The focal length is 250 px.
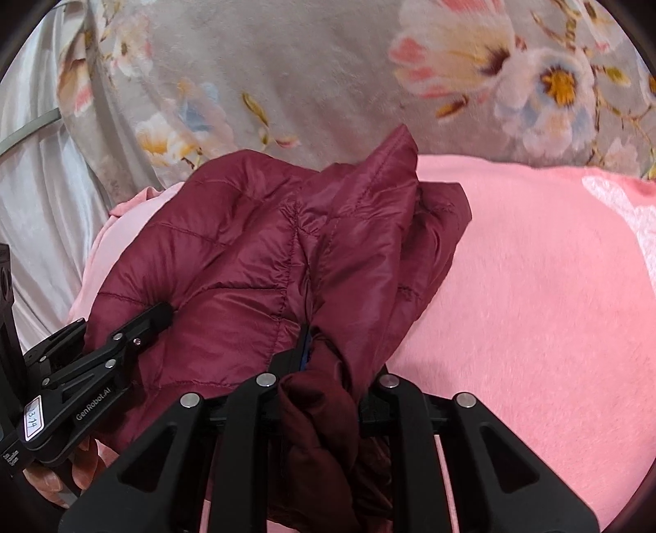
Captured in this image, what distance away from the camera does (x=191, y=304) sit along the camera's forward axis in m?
0.135

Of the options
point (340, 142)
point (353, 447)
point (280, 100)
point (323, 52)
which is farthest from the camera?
point (340, 142)

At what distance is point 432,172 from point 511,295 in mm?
200

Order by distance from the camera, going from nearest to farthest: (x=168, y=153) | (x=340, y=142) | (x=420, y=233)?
(x=420, y=233), (x=340, y=142), (x=168, y=153)

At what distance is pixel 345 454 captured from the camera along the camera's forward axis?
0.066 m

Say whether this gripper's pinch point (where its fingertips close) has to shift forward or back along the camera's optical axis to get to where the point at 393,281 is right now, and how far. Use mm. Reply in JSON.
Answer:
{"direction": "back", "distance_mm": 30}

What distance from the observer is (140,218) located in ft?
1.214

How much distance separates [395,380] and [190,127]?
500 millimetres

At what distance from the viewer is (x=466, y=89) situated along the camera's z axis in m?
0.229

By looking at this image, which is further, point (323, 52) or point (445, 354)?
point (323, 52)

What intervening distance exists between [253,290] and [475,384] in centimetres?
14.9

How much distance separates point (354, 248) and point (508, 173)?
309 millimetres

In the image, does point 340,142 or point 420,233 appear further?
point 340,142

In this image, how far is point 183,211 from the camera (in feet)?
0.547

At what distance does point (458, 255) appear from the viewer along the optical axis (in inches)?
8.08

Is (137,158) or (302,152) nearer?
(302,152)

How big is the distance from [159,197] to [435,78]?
536mm

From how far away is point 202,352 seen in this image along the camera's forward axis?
0.371ft

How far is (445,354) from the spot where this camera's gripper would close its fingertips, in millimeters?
88

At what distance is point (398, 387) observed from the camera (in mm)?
75

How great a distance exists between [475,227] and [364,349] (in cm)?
19.7

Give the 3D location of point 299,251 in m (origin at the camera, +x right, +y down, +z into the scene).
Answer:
(-0.016, -0.007, 0.139)

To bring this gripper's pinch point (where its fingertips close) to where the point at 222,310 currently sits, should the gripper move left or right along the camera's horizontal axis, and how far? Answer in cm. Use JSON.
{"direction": "left", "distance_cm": 5.7}

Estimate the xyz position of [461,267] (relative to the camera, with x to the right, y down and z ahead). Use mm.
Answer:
(115, 2, 196)

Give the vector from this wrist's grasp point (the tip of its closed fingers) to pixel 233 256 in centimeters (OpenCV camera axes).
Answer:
(-5.6, -4.2, 1.2)

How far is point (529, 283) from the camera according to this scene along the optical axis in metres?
0.159

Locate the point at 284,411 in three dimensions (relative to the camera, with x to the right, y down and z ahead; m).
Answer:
(-0.013, 0.044, 0.066)
